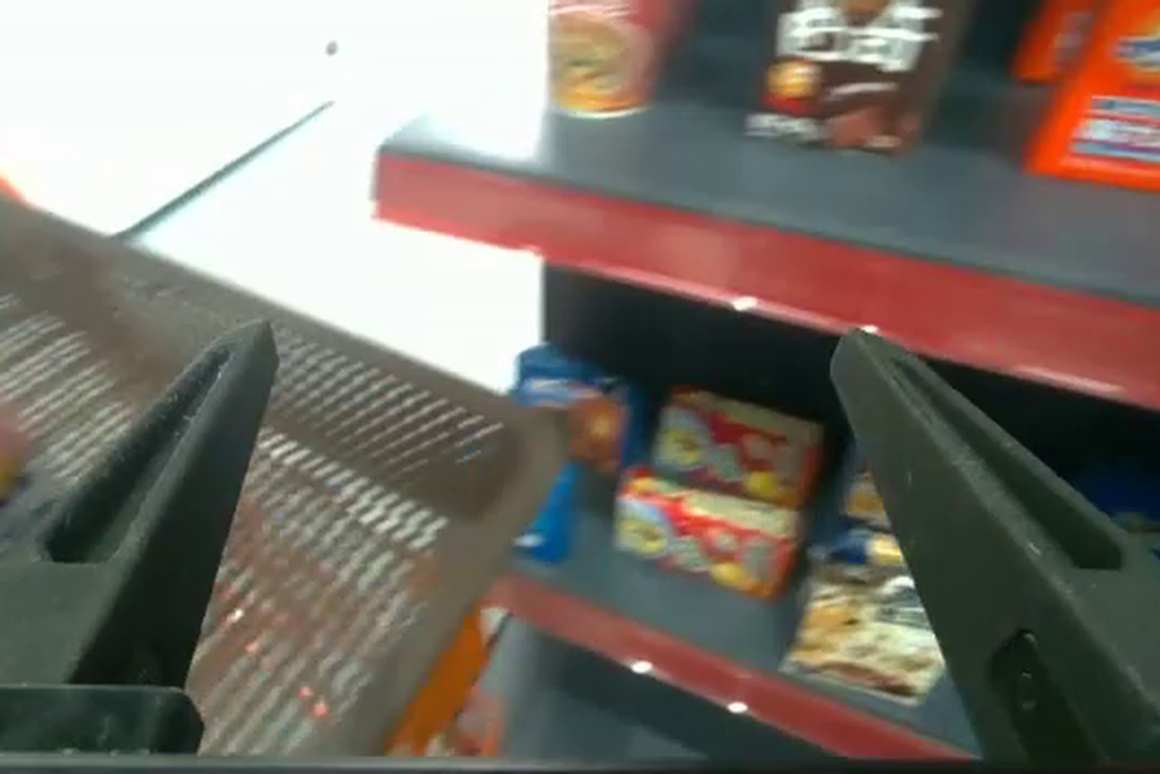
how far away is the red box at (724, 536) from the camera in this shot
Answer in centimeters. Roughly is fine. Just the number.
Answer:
64
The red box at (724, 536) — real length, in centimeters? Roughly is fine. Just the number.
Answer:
16
